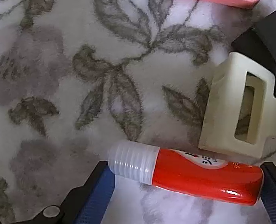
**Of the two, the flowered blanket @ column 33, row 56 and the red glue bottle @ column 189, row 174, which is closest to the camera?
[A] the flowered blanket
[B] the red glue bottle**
B

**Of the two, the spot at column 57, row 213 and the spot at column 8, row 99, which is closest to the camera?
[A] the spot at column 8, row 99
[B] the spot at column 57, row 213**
B

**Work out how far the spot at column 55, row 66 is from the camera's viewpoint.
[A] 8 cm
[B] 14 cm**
B

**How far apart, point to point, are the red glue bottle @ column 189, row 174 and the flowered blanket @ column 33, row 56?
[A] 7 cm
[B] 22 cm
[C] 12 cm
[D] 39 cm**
C

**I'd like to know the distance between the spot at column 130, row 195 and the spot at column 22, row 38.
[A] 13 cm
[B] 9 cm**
A

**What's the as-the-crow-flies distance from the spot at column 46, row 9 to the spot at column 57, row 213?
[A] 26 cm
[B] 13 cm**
B

